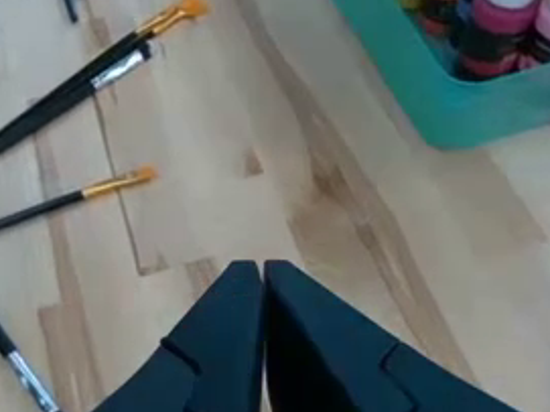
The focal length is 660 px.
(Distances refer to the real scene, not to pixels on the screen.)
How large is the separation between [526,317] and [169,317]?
0.181m

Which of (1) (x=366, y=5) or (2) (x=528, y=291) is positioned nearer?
(2) (x=528, y=291)

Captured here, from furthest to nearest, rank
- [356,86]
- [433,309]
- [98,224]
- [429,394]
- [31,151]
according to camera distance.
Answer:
1. [356,86]
2. [31,151]
3. [98,224]
4. [433,309]
5. [429,394]

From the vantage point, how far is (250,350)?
0.242 ft

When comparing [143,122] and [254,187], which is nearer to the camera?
[254,187]

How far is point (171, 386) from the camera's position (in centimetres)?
6.5

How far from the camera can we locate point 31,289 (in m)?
0.348

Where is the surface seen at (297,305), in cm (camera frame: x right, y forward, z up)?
(0.3, 8.8, -1.3)

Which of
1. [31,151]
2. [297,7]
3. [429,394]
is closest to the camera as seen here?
[429,394]

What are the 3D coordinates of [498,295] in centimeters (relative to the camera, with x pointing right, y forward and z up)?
(11.4, 35.3, -4.6)

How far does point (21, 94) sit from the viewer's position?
1.399 feet

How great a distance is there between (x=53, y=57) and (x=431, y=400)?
1.428 feet

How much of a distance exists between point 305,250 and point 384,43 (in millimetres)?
146

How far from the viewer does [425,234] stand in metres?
0.372

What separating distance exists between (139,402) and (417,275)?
12.21 inches

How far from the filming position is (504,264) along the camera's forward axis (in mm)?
363

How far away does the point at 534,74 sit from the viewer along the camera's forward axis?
1.182 ft

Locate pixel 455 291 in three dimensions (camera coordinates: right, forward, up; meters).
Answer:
(0.093, 0.354, -0.044)

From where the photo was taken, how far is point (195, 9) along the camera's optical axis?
1.548ft

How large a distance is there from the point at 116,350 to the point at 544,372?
0.209 meters

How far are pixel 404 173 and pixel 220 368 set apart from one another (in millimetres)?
338

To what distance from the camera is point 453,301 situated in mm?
351

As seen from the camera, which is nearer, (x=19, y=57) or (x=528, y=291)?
(x=528, y=291)
